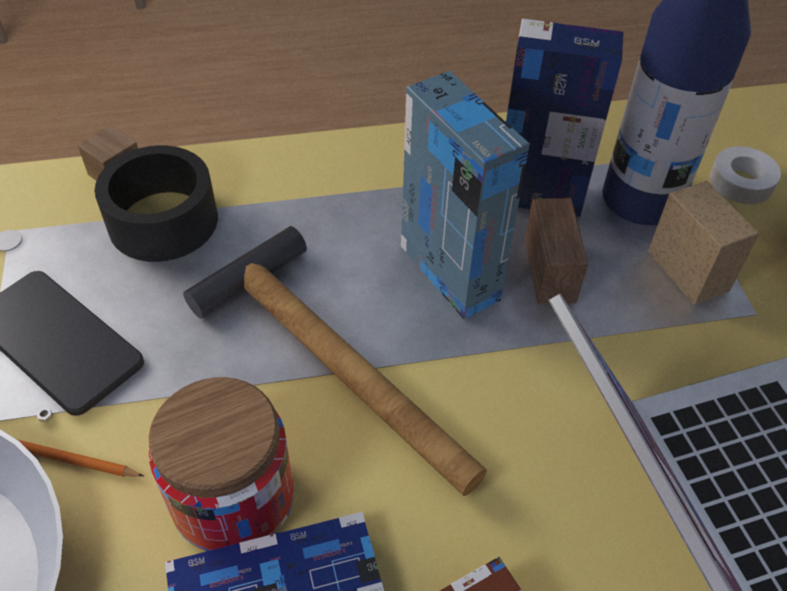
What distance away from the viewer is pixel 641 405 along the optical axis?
0.64 meters

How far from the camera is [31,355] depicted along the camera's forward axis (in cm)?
66.4

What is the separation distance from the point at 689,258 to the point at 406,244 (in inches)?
9.44

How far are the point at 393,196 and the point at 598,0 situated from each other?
6.250 feet

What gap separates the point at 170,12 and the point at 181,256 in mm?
1841

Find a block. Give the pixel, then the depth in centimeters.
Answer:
(555, 249), 68.6 centimeters

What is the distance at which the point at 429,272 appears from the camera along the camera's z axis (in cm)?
72.3

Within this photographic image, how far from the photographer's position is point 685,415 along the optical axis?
636mm

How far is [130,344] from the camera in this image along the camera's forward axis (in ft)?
2.21

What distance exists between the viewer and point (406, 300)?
2.351 feet

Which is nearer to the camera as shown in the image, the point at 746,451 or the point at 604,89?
the point at 746,451

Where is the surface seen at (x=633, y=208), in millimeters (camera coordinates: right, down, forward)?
(218, -79, 768)

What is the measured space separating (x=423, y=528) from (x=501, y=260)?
217mm

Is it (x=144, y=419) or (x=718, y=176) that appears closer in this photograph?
(x=144, y=419)

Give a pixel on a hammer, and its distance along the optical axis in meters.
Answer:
(334,352), 0.652 meters

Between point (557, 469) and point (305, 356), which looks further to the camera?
point (305, 356)

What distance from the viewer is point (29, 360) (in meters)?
0.66

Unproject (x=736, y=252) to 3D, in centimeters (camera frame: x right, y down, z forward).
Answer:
(27.6, -3.5, 67.9)

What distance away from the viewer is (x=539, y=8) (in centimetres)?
240.8
